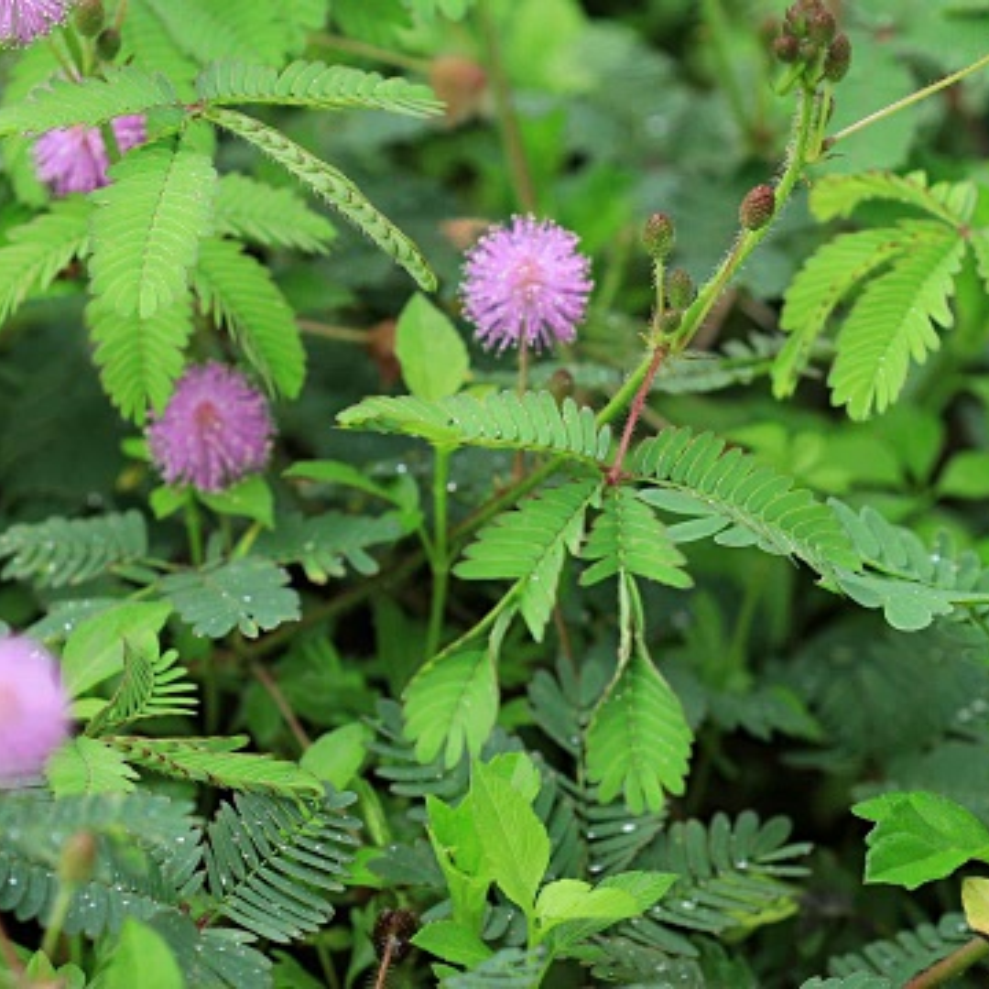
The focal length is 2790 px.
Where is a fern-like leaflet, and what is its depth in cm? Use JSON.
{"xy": [278, 861], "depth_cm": 42.6}
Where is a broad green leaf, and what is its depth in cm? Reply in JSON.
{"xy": [152, 226], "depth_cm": 42.3}
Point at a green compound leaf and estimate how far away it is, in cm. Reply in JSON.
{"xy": [314, 89], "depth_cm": 43.3}
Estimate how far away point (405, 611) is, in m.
0.512
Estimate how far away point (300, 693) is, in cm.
48.3
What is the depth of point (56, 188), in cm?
48.1
